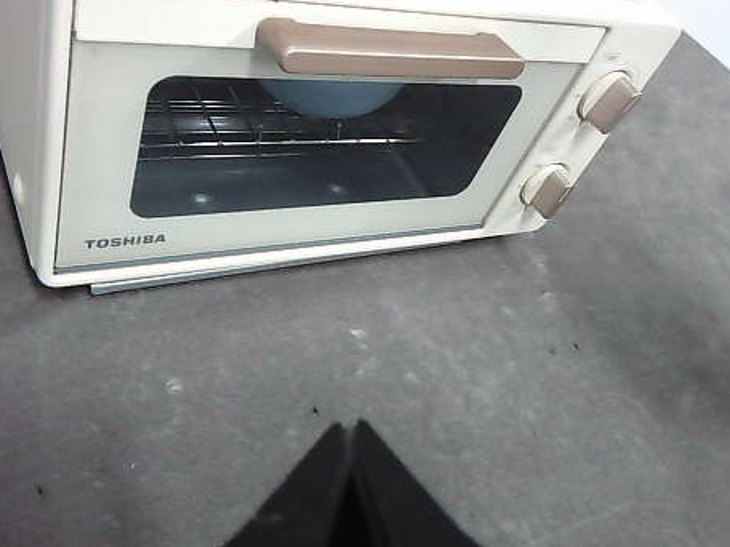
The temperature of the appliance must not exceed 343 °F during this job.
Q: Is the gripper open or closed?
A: The gripper appears to be closed, as its dark fingertips are together.
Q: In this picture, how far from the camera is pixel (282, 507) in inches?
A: The depth is 3.5 inches.
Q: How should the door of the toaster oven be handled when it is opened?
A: It should be pulled slowly and gently by its handle so that the appliance does not shift.
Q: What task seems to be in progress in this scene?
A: The task appears to involve using the toaster oven, possibly opening its door to reach the blue rounded object inside.
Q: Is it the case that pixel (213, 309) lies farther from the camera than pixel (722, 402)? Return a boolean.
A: false
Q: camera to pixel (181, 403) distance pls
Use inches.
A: Roughly 15.3 inches.
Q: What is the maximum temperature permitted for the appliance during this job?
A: The maximum permitted temperature is 343 °F.
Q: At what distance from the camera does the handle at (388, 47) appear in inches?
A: It's 12.8 inches away.
